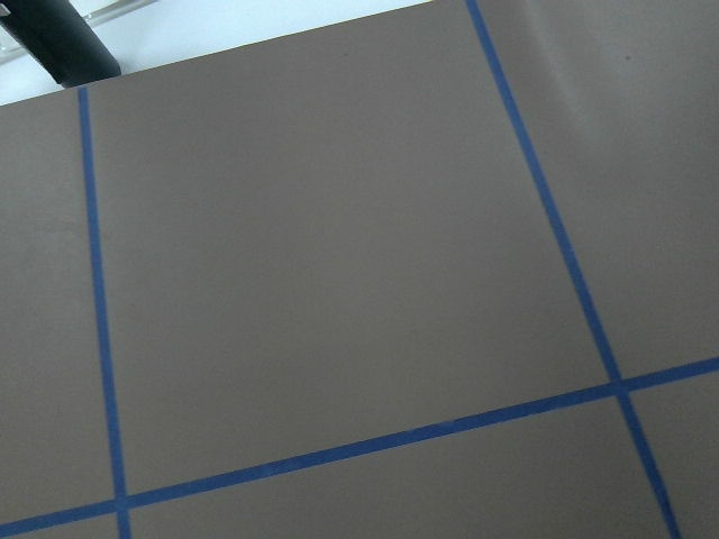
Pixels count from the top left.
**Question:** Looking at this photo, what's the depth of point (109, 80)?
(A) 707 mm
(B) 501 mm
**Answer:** (B) 501 mm

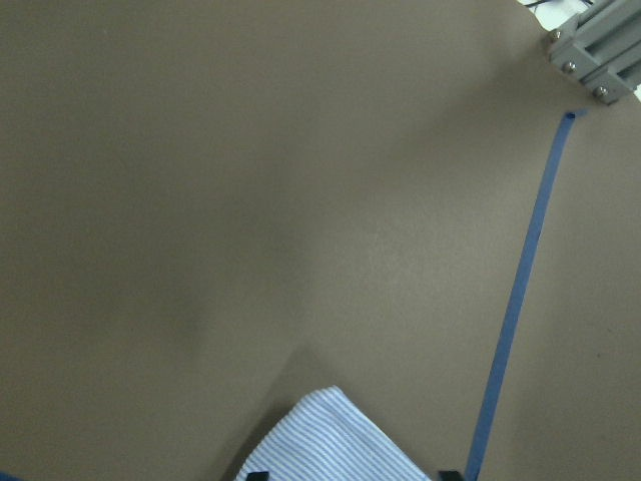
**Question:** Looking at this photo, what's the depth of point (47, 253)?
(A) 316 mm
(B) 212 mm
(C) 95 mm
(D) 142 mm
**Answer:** (B) 212 mm

